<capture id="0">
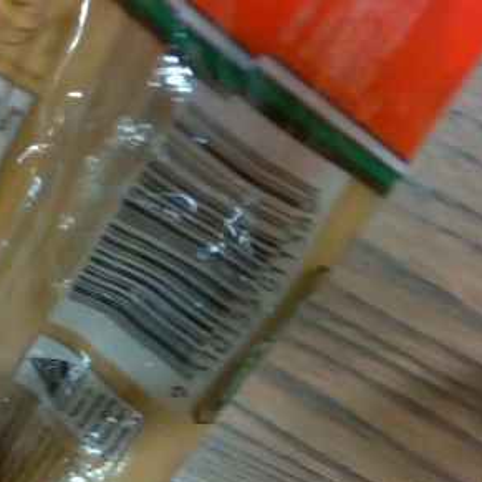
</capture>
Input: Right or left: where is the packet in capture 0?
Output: left
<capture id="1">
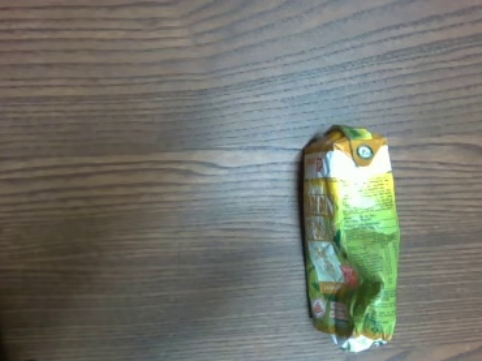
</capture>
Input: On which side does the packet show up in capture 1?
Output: right
